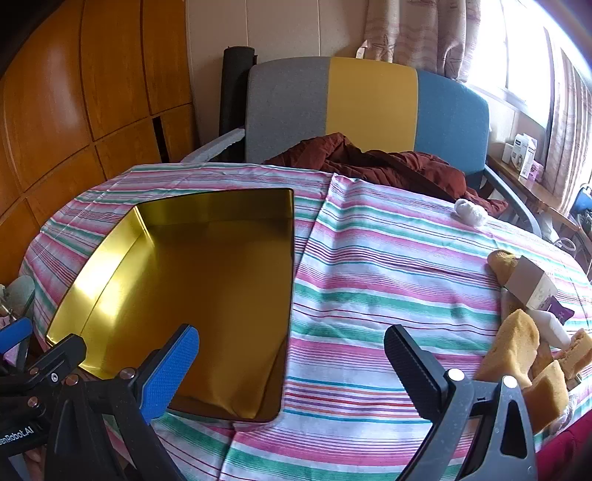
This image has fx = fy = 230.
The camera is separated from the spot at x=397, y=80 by 63.1 cm.
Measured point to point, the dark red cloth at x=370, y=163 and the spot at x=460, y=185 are 26.2 cm apart.
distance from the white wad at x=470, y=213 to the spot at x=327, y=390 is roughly 39.9 cm
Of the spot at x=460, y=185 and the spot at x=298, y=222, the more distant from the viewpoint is the spot at x=460, y=185.
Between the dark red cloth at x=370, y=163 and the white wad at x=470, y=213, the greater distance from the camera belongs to the dark red cloth.
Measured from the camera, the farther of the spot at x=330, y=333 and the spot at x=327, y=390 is the spot at x=330, y=333.
